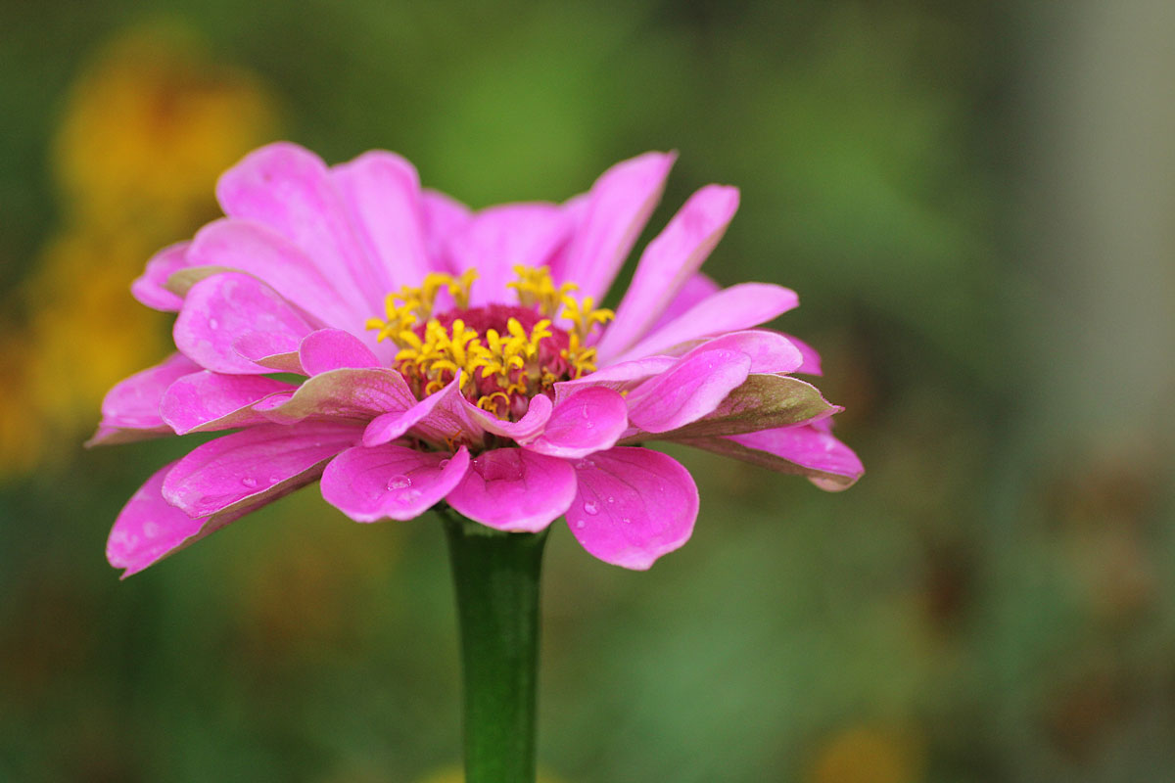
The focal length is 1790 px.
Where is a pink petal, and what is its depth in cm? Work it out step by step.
Location: (174, 526)
Edge pixels: (106, 545), (319, 472)
Span in pixels = √((319 − 106)² + (545 − 472)²) = 225 px
Real span ≈ 1.8 cm
Depth = focal length × real span ÷ span in pixels = 1790 × 1.8 ÷ 225 = 14.3 cm
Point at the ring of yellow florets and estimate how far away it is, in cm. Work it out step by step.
Location: (492, 340)
Edge pixels: (366, 325), (611, 318)
Span in pixels = √((611 − 366)² + (325 − 318)²) = 245 px
Real span ≈ 2.2 cm
Depth = focal length × real span ÷ span in pixels = 1790 × 2.2 ÷ 245 = 16.1 cm
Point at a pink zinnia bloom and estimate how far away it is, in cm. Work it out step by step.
Location: (456, 360)
Edge pixels: (127, 378), (815, 366)
Span in pixels = √((815 − 127)² + (378 − 366)²) = 688 px
Real span ≈ 5.8 cm
Depth = focal length × real span ÷ span in pixels = 1790 × 5.8 ÷ 688 = 15.1 cm
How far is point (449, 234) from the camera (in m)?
0.186
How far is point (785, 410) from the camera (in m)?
0.140
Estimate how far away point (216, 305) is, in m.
0.149
